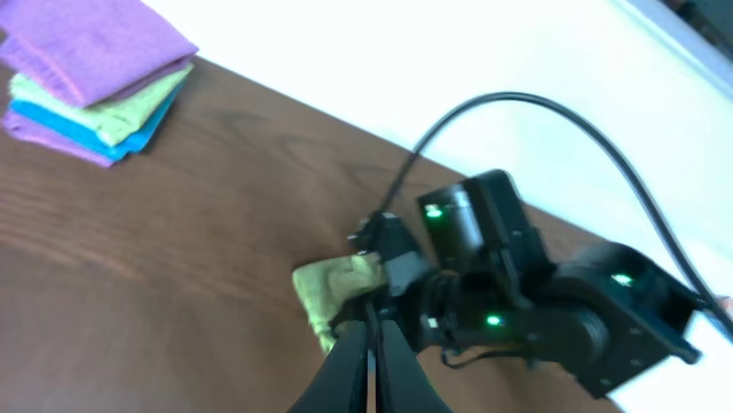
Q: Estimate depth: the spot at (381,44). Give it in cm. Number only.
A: 56.0
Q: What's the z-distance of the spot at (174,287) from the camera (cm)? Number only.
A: 38.6
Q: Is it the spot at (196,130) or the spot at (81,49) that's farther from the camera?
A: spot at (196,130)
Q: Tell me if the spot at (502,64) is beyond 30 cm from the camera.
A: yes
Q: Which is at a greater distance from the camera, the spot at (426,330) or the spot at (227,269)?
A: spot at (227,269)
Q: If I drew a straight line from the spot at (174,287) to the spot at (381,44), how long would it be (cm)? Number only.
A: 43.4
